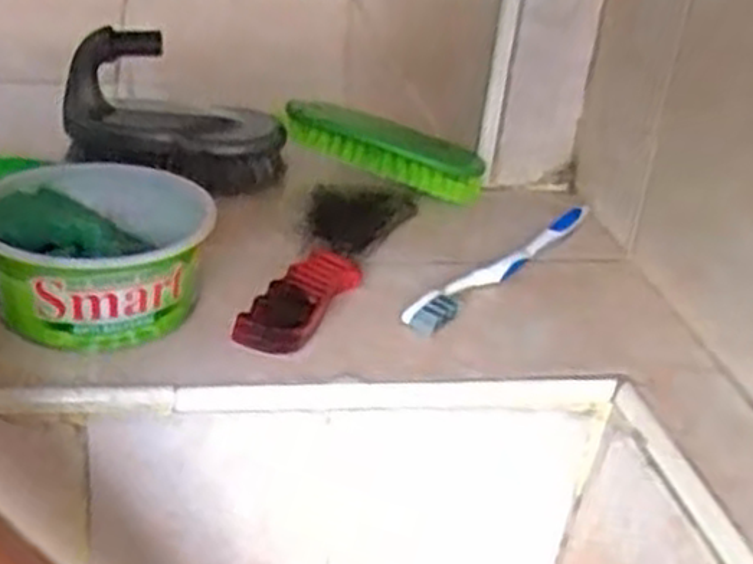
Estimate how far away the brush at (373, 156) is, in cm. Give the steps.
Edges: (284, 113), (483, 186)
Real size across the view ≈ 13.0 cm
Apparent size = √((483 − 284)² + (186 − 113)²) = 212 px
Focal length ≈ 1030 px
Distance from the camera = focal length × real size / apparent size = 1030 × 13.0 / 212 = 63.2 cm
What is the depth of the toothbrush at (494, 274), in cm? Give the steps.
Edges: (411, 330), (582, 206)
Real size across the view ≈ 11.2 cm
Apparent size = √((582 − 411)² + (330 − 206)²) = 211 px
Distance from the camera = focal length × real size / apparent size = 1030 × 11.2 / 211 = 54.7 cm
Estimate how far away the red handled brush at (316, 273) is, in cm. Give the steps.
Edges: (377, 186), (248, 349)
Real size across the view ≈ 10.9 cm
Apparent size = √((377 − 248)² + (349 − 186)²) = 208 px
Distance from the camera = focal length × real size / apparent size = 1030 × 10.9 / 208 = 54.0 cm
